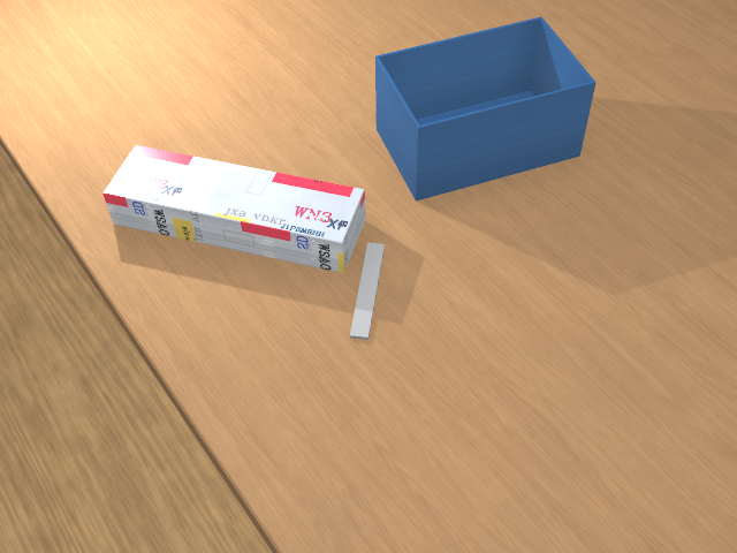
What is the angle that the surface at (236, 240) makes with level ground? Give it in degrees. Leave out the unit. 90
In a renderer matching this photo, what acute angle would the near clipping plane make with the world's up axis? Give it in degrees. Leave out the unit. 50
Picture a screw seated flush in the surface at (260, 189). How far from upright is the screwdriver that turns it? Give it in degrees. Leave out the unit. 0
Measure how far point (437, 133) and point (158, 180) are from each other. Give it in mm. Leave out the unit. 278
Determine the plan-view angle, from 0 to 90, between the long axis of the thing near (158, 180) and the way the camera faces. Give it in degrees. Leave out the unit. 72
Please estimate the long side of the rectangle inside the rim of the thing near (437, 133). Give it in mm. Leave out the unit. 184
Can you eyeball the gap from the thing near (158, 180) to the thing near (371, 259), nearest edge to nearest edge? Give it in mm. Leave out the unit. 11
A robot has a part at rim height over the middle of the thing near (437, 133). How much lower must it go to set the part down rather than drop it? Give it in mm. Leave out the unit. 96
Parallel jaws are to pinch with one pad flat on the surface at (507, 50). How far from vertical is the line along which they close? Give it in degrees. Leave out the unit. 90
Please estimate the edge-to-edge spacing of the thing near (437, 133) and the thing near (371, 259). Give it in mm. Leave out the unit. 70
